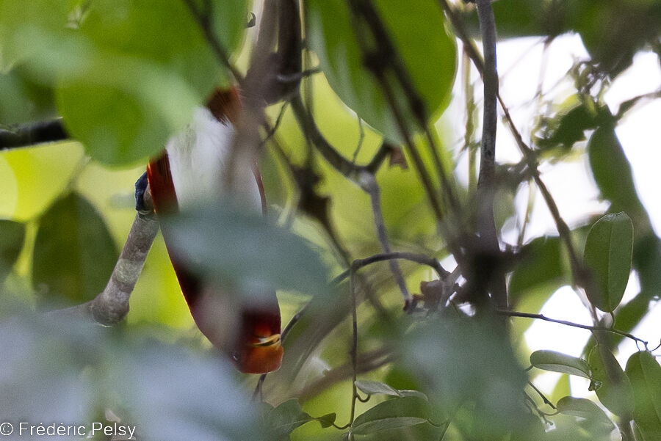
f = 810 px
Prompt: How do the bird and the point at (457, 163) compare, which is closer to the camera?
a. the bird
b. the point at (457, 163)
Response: a.

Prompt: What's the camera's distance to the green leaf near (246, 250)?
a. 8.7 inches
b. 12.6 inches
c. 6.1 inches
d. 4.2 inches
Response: b.

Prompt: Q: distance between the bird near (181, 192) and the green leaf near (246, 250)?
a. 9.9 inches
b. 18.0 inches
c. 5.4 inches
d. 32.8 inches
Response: c.

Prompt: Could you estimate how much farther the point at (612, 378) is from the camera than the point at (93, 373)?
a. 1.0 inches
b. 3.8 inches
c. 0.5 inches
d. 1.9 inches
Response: b.

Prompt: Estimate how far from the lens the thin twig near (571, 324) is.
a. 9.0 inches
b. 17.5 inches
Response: b.

